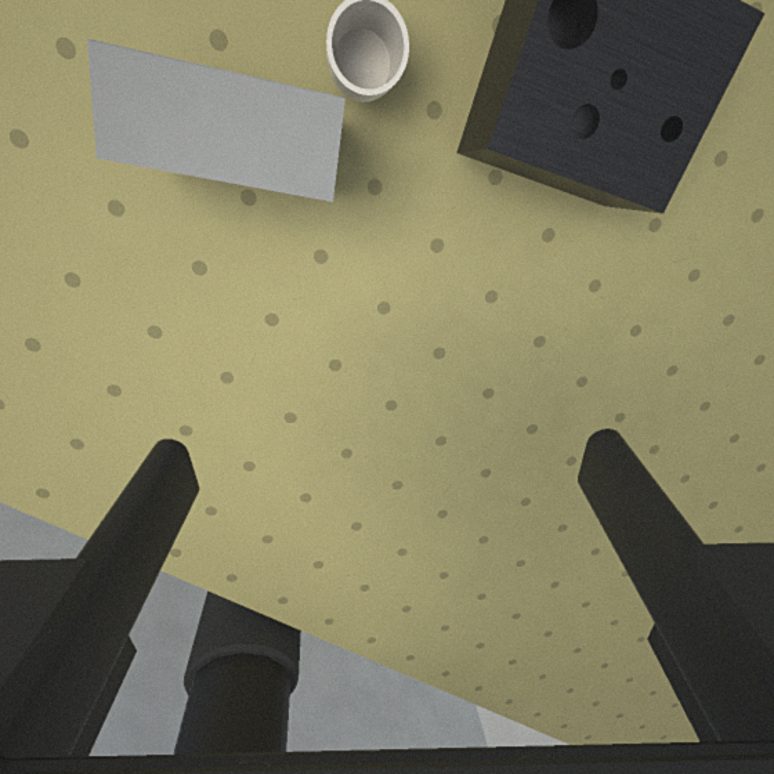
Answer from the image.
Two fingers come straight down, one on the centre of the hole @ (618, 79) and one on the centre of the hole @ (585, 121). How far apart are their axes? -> ~1.9 cm
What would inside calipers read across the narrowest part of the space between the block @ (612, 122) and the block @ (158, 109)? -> ~6.1 cm
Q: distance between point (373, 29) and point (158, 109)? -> ~10.8 cm
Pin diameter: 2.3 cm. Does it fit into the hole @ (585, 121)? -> no
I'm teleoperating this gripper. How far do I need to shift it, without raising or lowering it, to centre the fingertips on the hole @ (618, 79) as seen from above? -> ~15.3 cm
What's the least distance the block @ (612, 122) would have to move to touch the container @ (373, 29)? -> ~4.0 cm
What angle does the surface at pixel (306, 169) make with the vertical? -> ~90 degrees
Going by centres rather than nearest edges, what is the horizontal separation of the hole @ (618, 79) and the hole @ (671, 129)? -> ~3.4 cm
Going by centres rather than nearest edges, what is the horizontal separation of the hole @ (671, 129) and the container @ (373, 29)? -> ~13.3 cm
